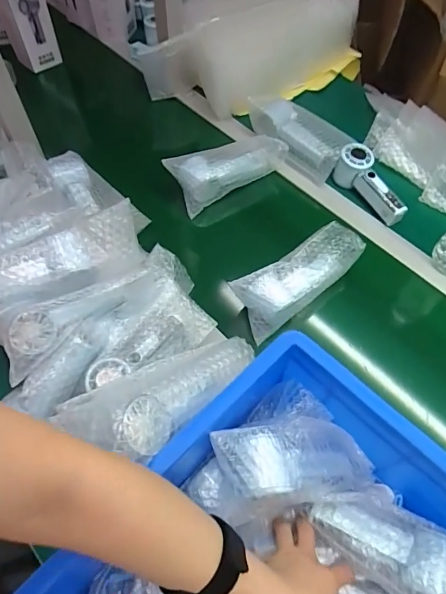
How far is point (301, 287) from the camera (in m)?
0.584
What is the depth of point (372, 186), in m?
0.698
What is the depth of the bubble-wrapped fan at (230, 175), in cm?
74.1
